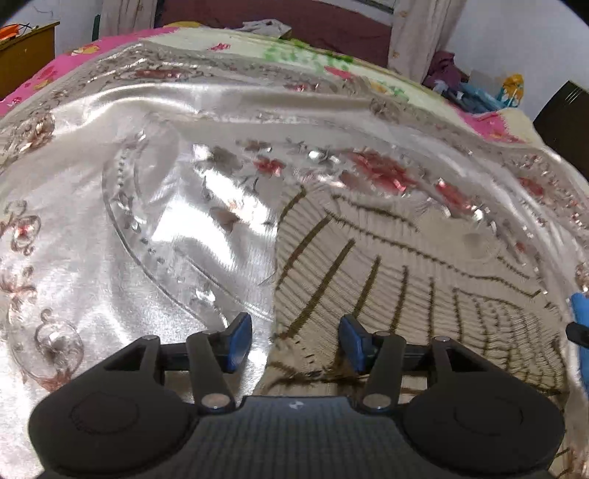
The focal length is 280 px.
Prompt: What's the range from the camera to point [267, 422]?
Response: 2.1 inches

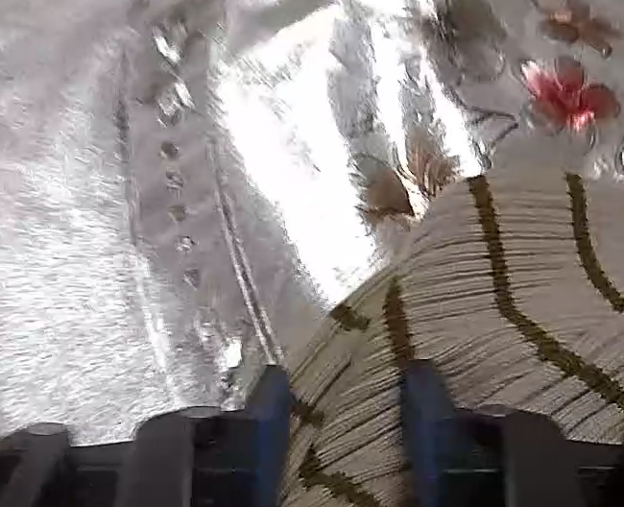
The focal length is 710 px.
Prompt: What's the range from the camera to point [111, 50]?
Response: 8.7 inches

